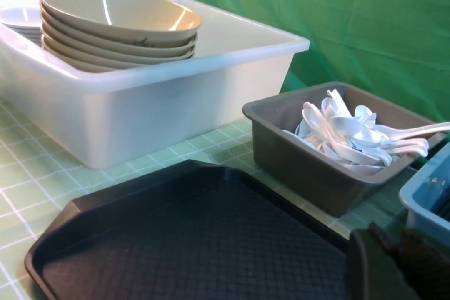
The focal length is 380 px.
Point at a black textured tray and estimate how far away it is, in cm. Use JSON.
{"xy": [189, 242], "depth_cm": 42.2}
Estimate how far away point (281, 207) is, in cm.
49.8
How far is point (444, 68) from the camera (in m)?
0.625
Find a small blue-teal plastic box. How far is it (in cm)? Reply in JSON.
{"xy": [443, 225], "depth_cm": 40.3}
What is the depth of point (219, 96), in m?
0.596
